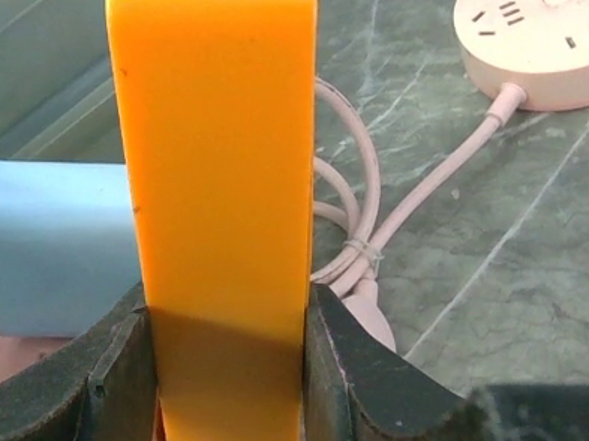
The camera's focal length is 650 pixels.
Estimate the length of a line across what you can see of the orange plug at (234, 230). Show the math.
Real span ≈ 3.1 cm
Opposite edges: (137, 230), (312, 230)
Span in the image = 312 - 137 = 175 px
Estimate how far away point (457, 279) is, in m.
0.291
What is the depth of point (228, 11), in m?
0.093
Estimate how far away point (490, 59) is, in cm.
31.3
